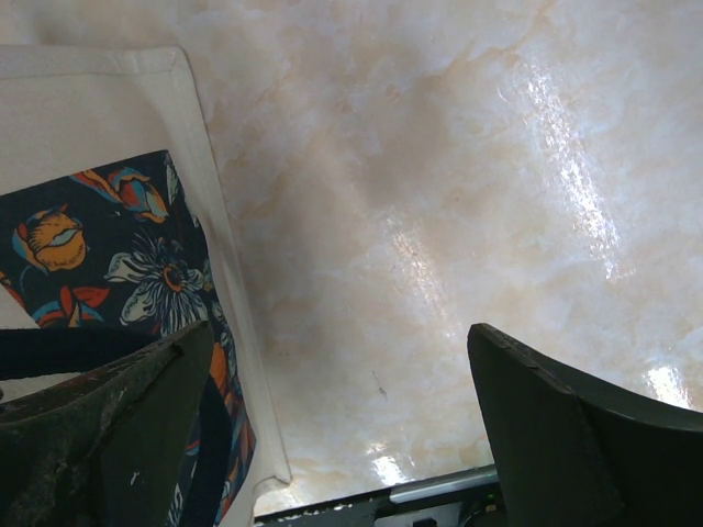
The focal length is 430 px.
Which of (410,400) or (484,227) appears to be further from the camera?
(410,400)

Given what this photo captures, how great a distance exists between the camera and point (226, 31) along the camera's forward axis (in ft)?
0.819

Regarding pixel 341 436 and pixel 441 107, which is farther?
pixel 341 436

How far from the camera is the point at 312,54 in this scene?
0.799 ft

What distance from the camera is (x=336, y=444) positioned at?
342 mm

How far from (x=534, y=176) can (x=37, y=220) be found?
240 millimetres

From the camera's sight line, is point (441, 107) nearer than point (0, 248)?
No

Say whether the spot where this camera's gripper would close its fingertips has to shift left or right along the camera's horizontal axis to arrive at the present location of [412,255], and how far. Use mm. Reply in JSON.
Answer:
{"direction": "right", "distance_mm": 42}

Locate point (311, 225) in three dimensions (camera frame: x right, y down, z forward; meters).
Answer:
(-0.026, -0.027, 0.281)

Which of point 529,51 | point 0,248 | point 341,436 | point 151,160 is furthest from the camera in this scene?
point 341,436

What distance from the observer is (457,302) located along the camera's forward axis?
0.276 m

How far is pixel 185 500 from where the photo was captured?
211 millimetres

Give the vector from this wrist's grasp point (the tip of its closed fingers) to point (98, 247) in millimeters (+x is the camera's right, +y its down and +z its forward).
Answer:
(-109, -29, 41)

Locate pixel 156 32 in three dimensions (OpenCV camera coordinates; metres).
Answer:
(-0.119, -0.143, 0.259)

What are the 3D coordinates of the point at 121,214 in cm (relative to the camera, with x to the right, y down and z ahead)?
(-11.1, -2.5, 20.7)

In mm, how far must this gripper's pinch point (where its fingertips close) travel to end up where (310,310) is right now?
157

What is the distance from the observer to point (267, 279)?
0.303m

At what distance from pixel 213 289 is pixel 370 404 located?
142mm

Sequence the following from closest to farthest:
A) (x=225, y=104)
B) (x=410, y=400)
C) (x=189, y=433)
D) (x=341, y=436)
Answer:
(x=189, y=433) < (x=225, y=104) < (x=410, y=400) < (x=341, y=436)

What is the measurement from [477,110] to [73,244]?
20.8 cm

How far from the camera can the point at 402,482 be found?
0.341 metres

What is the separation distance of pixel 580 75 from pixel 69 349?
26.0cm

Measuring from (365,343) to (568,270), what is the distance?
138mm

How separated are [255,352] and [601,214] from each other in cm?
24.8

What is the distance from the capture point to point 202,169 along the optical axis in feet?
0.921

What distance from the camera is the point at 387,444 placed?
33.0 centimetres

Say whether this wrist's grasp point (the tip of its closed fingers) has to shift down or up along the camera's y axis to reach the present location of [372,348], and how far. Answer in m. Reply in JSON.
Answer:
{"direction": "down", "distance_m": 0.037}
